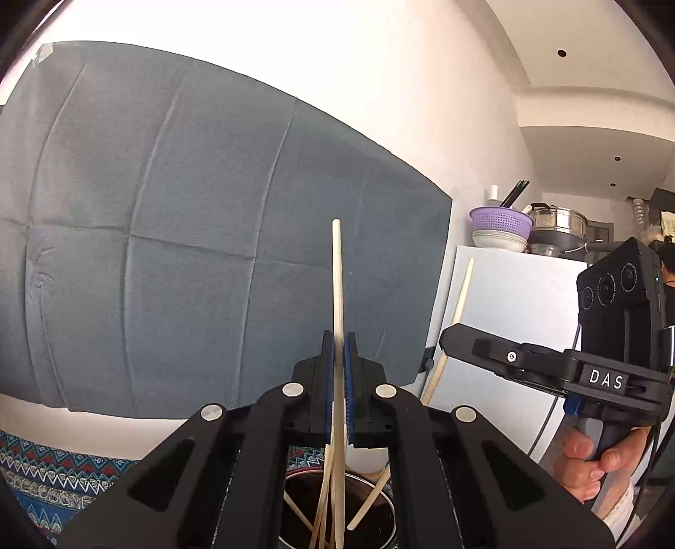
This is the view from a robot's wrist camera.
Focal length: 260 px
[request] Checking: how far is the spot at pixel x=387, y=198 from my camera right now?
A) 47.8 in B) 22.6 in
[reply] B
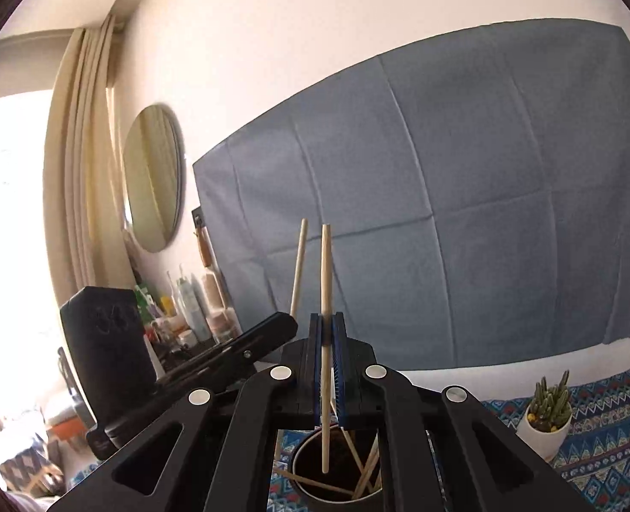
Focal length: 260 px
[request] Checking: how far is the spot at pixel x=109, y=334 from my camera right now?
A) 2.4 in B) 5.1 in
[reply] B
